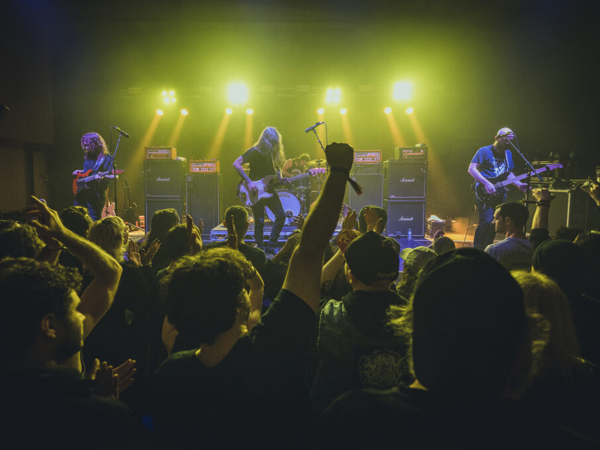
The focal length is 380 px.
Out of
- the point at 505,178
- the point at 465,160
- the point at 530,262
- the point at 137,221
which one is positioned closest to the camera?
the point at 530,262

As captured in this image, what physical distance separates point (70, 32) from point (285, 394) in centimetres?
936

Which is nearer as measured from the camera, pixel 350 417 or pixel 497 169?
pixel 350 417

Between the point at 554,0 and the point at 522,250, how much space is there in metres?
6.15

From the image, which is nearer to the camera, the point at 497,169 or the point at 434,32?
the point at 497,169

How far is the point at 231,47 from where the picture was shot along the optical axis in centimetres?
772

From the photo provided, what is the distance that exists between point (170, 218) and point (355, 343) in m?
2.07

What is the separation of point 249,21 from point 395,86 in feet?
12.8

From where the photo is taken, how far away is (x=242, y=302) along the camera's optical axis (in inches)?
37.2

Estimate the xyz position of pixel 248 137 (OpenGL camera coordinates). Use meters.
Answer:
(-1.60, 2.68, -11.58)

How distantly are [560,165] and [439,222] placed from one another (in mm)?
3388

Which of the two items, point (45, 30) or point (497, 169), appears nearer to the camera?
point (497, 169)

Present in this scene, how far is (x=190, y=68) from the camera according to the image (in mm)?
8128

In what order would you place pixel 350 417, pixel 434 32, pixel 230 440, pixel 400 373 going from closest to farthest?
pixel 350 417, pixel 230 440, pixel 400 373, pixel 434 32

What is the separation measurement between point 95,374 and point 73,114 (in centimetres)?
1125

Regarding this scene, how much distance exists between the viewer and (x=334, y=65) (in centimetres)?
829

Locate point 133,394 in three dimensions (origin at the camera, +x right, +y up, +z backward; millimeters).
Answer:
(-815, -826, -1817)

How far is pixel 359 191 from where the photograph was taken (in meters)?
1.00

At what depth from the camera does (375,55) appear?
8074mm

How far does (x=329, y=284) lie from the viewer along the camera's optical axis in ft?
6.63

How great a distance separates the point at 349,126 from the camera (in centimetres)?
1158

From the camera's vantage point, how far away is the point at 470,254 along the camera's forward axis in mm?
685

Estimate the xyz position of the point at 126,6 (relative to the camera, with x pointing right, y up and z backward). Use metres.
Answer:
(-2.95, 3.72, -6.33)
